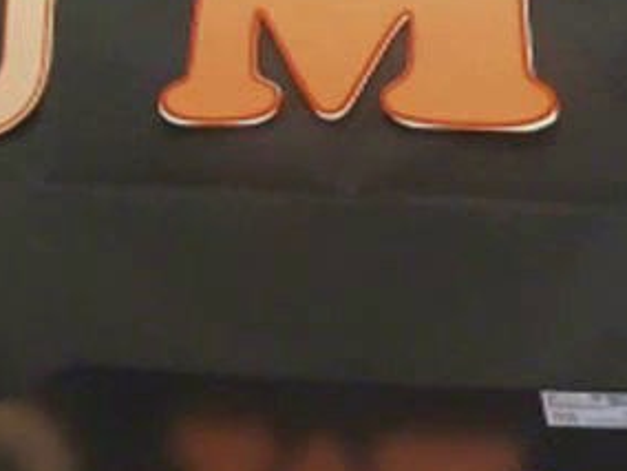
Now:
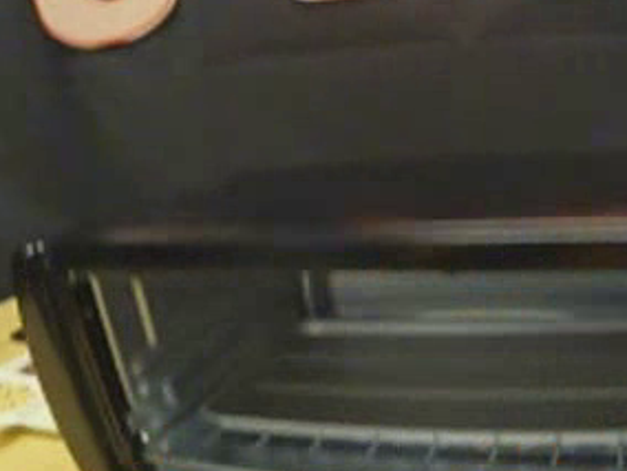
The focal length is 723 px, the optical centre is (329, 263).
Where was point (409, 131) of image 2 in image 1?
[268, 281]
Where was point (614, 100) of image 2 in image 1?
[499, 270]
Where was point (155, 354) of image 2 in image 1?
out of view
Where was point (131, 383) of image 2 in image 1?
out of view
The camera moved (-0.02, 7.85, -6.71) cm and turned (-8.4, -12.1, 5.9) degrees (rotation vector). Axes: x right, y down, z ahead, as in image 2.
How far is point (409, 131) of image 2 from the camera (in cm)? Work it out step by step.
Same point in image 1: (268, 281)
Lens distortion: too large to triangulate
Estimated depth ≈ 76.5 cm
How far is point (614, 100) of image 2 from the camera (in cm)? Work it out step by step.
Same point in image 1: (499, 270)
Lens distortion: too large to triangulate
Estimated depth ≈ 66.9 cm
